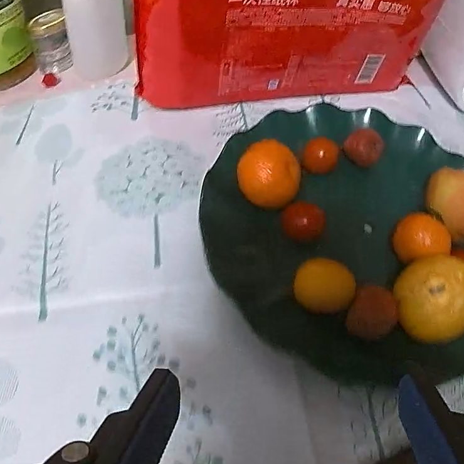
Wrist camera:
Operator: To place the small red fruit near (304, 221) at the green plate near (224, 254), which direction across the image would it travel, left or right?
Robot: Left.
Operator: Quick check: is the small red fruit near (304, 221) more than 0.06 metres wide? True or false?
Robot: False.
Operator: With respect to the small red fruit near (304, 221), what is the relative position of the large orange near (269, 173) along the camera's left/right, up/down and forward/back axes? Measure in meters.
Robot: Left: 0.022 metres; up: 0.032 metres; back: 0.002 metres.
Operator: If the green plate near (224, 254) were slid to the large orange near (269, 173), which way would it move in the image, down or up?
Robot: Up.
